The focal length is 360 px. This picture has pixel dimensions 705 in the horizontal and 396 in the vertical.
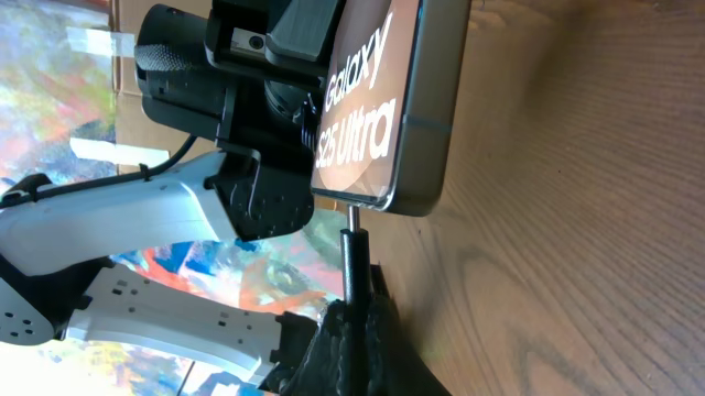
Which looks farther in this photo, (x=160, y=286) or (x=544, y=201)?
(x=160, y=286)

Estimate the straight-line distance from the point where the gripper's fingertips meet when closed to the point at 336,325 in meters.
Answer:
0.019

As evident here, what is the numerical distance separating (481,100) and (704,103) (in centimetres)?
20.9

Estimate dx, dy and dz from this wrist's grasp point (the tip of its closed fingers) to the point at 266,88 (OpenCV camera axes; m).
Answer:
(-0.048, -0.097, 0.112)

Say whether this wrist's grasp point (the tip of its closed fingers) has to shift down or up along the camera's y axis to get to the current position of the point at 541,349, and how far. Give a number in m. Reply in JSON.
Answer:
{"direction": "down", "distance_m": 0.065}

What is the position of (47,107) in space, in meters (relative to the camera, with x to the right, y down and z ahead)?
(-0.701, -0.207, 0.823)

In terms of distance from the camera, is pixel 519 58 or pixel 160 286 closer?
pixel 519 58

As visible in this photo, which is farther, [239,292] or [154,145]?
[239,292]

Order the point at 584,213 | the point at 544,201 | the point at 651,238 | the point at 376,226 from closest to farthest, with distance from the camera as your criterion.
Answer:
the point at 651,238 < the point at 584,213 < the point at 544,201 < the point at 376,226

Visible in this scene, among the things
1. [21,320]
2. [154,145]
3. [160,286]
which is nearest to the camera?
[21,320]

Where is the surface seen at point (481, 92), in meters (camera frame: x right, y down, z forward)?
(0.135, -0.105, 0.362)

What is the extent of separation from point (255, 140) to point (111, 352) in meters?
1.247

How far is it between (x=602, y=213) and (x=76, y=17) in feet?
3.350

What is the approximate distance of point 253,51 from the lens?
0.145 meters

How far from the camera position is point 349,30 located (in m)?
0.103

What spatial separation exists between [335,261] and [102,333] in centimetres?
77.3

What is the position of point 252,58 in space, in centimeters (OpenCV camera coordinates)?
(-4.0, -5.7, 14.7)

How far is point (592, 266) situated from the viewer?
20.3 centimetres

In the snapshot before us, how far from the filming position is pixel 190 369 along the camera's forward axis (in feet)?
3.825

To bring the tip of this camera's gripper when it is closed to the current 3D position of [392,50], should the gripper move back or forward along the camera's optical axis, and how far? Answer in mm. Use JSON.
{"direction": "back", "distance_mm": 31}

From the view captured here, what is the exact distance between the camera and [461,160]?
0.385 meters

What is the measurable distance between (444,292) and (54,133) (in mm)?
962

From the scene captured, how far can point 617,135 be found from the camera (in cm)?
20.0

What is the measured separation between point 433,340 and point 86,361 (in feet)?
4.102

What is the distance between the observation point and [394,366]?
2.39 inches

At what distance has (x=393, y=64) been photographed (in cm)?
6.3

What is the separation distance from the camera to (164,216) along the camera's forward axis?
0.254m
